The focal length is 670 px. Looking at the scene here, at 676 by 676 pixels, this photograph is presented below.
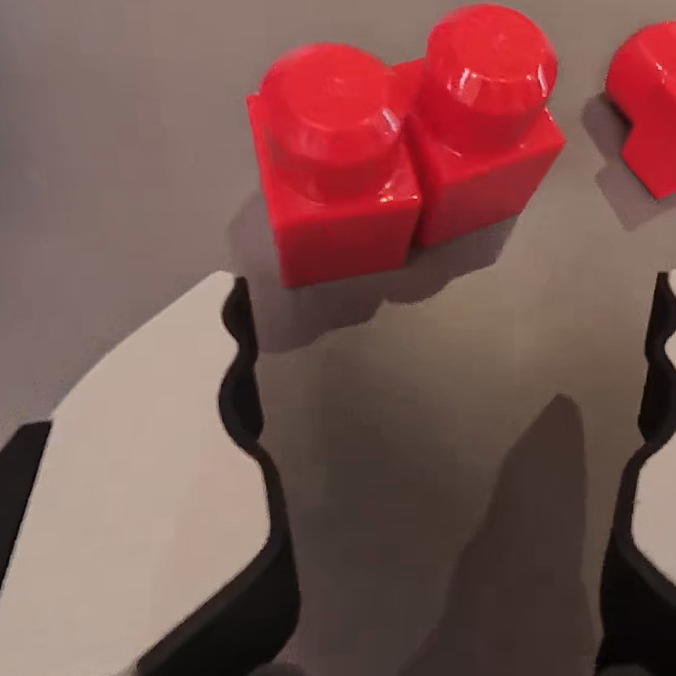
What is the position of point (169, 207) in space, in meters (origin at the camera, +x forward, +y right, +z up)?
(0.181, -0.040, 0.033)

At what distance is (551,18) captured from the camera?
0.652 ft

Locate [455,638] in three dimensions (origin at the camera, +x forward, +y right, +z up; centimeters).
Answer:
(15.2, 2.8, -6.8)

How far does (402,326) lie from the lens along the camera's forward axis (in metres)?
0.17

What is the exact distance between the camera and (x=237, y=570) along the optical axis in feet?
0.24

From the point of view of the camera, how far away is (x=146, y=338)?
0.11 metres

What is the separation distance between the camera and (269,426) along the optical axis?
0.543ft

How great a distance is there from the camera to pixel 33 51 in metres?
0.19

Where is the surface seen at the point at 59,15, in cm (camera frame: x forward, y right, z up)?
(19.6, -7.2, 8.7)

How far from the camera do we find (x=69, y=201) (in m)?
0.18

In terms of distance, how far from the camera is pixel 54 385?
0.17 meters

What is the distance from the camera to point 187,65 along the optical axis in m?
0.19
